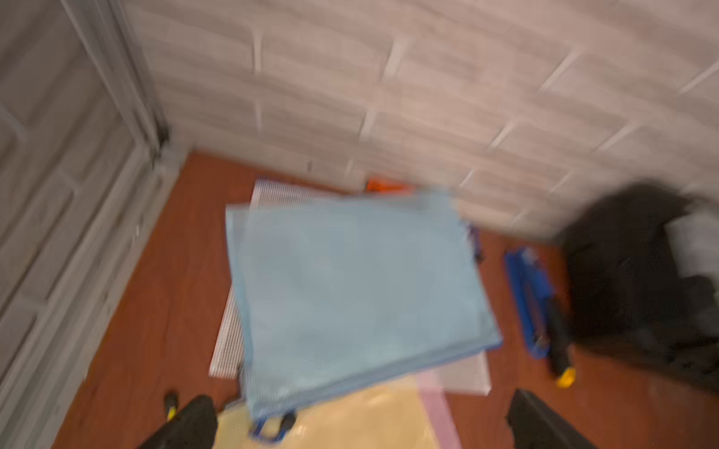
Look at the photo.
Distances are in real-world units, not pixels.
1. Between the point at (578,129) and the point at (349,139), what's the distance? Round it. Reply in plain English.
The point at (578,129) and the point at (349,139) sit about 12 inches from each other.
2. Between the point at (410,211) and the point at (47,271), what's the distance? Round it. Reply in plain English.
The point at (410,211) and the point at (47,271) sit about 18 inches from each other.
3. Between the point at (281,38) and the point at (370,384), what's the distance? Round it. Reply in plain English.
The point at (281,38) and the point at (370,384) sit about 15 inches from each other.
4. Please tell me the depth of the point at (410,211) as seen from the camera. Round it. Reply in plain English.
The camera is separated from the point at (410,211) by 19 inches.
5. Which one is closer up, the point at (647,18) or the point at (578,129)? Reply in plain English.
Comparing the point at (647,18) with the point at (578,129), the nearer to the camera is the point at (647,18).
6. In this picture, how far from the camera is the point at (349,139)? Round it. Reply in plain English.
Measured from the camera, the point at (349,139) is 17 inches away.
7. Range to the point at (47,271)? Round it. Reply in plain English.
Measured from the camera, the point at (47,271) is 13 inches away.
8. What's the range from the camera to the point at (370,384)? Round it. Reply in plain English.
From the lens, the point at (370,384) is about 14 inches away.
